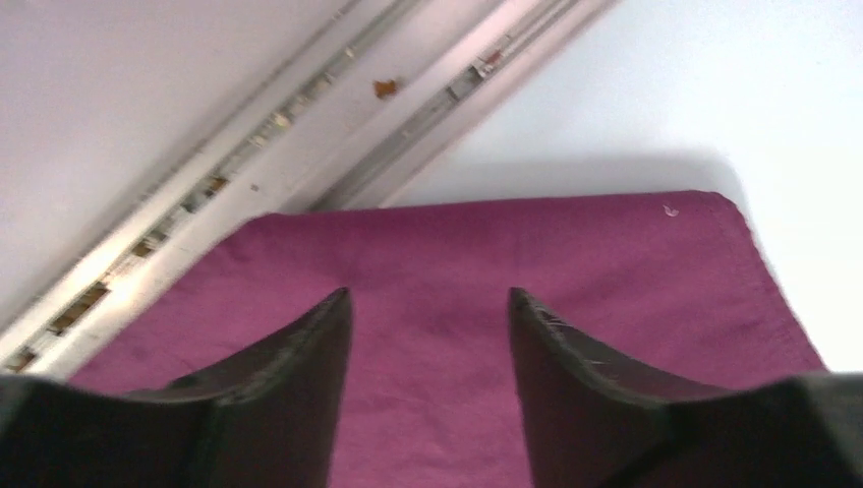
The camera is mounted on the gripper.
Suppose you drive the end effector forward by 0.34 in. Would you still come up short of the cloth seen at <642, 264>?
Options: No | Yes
Yes
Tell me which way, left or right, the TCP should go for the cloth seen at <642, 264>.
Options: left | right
right
